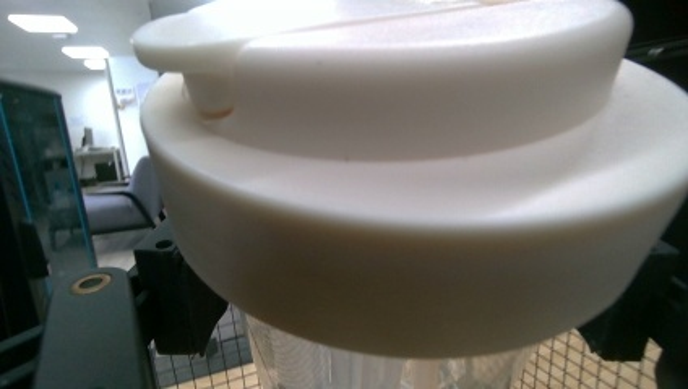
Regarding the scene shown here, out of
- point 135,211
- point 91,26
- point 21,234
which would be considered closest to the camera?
point 21,234

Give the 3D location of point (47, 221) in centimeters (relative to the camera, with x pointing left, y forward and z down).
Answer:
(103.1, 121.5, 9.2)

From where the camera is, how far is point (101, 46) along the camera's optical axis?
11.692ft

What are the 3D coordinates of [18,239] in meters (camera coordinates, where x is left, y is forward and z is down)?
(0.937, 1.006, 0.128)

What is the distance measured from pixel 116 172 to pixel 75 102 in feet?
2.641

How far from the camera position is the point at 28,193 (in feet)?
3.667

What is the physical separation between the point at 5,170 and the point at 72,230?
0.451m

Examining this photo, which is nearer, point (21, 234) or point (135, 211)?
point (21, 234)

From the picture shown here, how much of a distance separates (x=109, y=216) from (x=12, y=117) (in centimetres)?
176.1

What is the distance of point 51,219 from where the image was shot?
4.069ft

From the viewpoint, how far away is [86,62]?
3.609m

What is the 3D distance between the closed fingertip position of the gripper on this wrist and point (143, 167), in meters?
3.223

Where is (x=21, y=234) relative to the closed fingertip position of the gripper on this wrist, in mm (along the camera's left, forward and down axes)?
(953, 911, 113)

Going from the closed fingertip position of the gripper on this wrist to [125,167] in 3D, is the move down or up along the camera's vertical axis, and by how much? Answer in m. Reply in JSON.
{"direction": "up", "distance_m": 0.291}

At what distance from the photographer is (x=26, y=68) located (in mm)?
3285

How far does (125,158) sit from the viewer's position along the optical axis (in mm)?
3733

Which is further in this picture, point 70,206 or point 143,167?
point 143,167

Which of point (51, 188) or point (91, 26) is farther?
point (91, 26)

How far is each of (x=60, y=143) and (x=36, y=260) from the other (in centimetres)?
55.1

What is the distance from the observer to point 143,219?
2.819 m

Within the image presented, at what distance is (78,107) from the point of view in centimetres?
366.1

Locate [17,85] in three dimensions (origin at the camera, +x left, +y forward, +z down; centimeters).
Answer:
(108.3, 115.8, -36.4)

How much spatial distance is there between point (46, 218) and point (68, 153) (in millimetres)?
351

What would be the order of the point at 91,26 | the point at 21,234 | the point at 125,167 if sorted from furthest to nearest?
the point at 125,167, the point at 91,26, the point at 21,234

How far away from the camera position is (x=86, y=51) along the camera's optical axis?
3.583 m

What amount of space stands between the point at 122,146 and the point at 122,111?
385 mm
